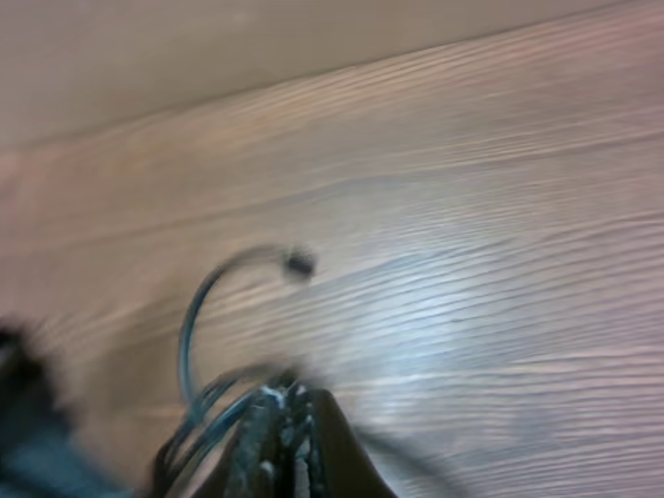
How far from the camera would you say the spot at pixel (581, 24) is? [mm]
The depth is 529 millimetres.
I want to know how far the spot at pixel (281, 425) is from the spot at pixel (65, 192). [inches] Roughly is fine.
~24 inches
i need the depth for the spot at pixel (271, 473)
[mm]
About 60 millimetres from the camera.
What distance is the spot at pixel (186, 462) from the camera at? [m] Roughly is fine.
Estimated at 0.44 metres.
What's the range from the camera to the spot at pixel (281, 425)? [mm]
The camera is 74 millimetres from the spot at pixel (281, 425).
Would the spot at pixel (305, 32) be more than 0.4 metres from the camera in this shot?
yes
